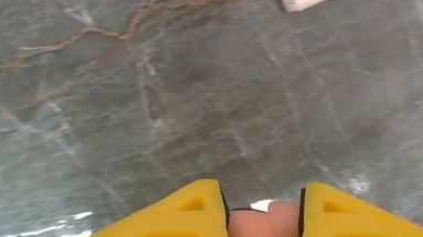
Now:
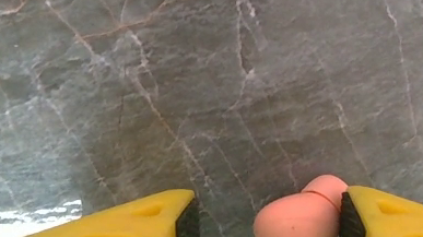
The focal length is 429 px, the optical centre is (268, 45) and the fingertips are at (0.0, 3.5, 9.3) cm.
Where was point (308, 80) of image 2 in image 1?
[209, 120]
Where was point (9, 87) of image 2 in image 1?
out of view
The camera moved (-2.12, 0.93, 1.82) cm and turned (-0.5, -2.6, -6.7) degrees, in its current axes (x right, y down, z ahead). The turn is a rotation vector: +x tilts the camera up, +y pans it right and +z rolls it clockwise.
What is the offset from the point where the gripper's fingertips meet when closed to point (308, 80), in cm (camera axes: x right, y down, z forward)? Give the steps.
Same point in image 1: (209, 120)
Lens distortion: small
Corrected for the turn = (209, 120) rotated by (0.5, 2.6, 6.7) degrees = (221, 110)
Disparity in x = 221 - 308 = -87 px
Pixels from centre = 221 - 268 = -47 px
Depth = (focal length × move right - pixels from centre × move ahead) / disparity = (429 × (-2.12) - (-47) × 1.82) / (-87) = (-909.48 - (-85.54)) / (-87) = -823.94 / (-87) = 9.5 cm
Right of the camera = (x - centre x) × depth / focal length = (308 - 268) × 9.5 / 429 = 0.9 cm
Down from the camera = (y - centre y) × depth / focal length = (80 - 45) × 9.5 / 429 = 0.8 cm
From the fingertips = (right, down, depth) - fingertips = (0.9, 0.8, 9.5) - (0.0, 3.5, 9.3) = (0.9, -2.7, 0.2) cm
Between the fingers? no
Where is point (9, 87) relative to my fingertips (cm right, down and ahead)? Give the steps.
Same point in image 1: out of view, so can't triangulate
Estimated depth ≈ 8.4 cm
Right of the camera = (x - centre x) × depth / focal length = (9 - 268) × 8.4 / 429 = -5.1 cm
Down from the camera = (y - centre y) × depth / focal length = (87 - 45) × 8.4 / 429 = 0.8 cm
From the fingertips = (right, down, depth) - fingertips = (-5.1, 0.8, 8.4) - (0.0, 3.5, 9.3) = (-5.1, -2.7, -0.9) cm
Between the fingers? no
